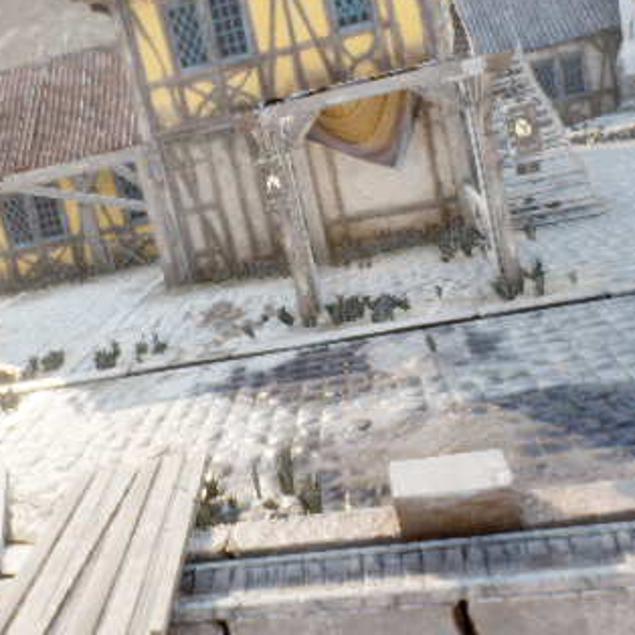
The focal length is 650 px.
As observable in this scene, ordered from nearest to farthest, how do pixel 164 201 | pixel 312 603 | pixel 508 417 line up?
pixel 312 603, pixel 508 417, pixel 164 201

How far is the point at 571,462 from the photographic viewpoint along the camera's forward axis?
5.20 meters

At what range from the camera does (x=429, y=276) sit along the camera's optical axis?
395 inches

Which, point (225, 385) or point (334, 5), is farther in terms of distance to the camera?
point (334, 5)

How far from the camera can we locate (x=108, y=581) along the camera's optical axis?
4.41 metres

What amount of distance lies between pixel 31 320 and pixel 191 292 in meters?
3.48

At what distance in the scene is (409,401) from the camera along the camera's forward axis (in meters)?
6.52

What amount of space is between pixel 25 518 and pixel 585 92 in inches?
848

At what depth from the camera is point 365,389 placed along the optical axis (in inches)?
273

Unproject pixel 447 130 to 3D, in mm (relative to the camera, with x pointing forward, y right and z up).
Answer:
(11159, 2233, 3306)

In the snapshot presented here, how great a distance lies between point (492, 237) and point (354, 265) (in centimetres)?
302

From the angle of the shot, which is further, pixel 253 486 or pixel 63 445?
pixel 63 445

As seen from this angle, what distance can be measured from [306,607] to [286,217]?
5.24m

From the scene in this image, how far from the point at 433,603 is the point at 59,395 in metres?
5.94

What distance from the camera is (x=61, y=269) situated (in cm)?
1613

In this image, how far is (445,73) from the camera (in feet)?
27.2

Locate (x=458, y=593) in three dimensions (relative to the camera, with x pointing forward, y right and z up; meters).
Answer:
(4.18, 0.76, -1.52)

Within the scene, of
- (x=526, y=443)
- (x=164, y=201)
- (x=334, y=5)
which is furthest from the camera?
(x=164, y=201)

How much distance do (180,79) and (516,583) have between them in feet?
33.1

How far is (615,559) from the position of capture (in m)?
4.25

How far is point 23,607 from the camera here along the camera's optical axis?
14.4 feet

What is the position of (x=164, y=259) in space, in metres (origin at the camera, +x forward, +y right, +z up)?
(12.69, -3.09, 1.20)

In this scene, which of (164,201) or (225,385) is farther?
(164,201)
